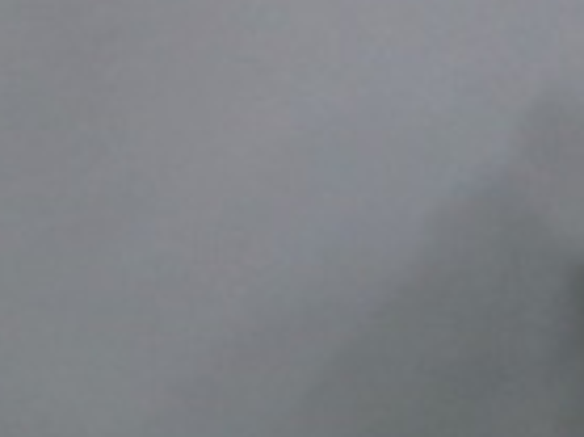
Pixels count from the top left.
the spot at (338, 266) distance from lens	10 cm
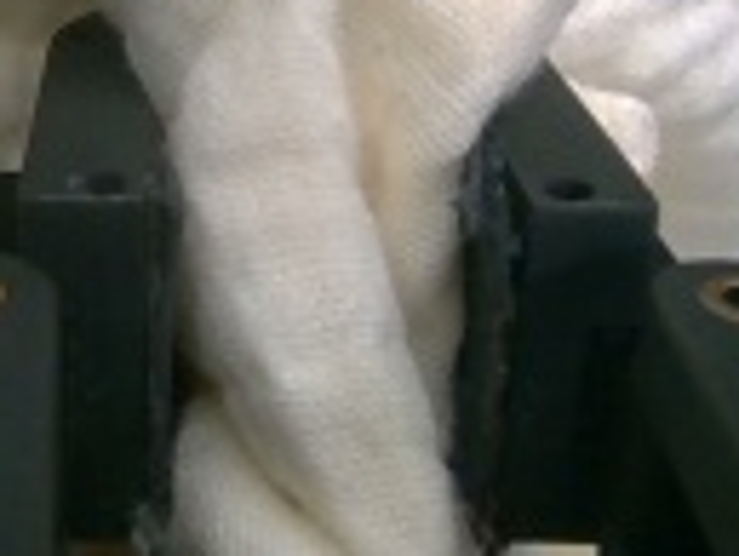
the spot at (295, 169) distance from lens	9 cm
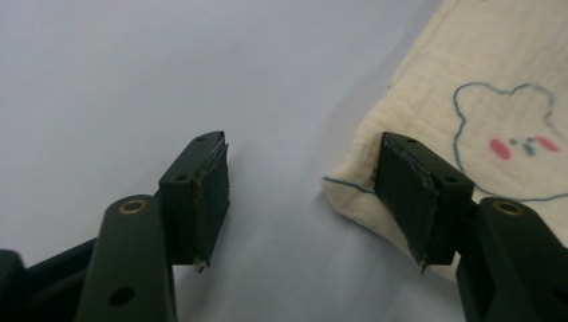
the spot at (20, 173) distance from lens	11 cm
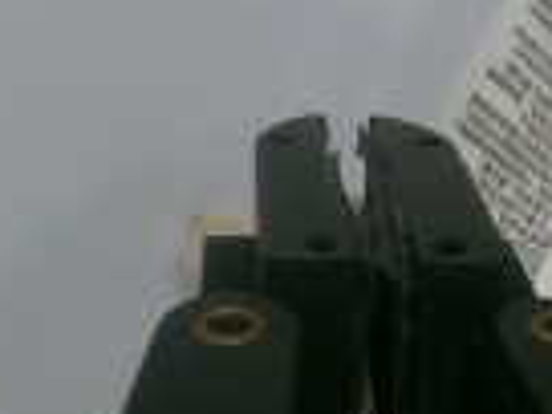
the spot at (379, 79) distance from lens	14 cm
